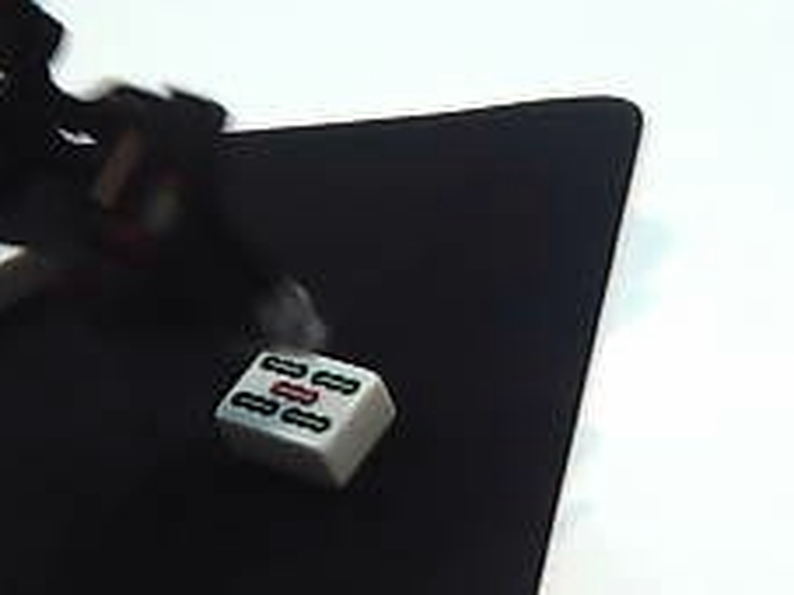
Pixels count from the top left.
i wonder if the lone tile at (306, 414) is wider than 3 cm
Yes

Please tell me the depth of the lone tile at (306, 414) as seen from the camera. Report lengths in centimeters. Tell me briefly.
Depth: 47.3 cm.

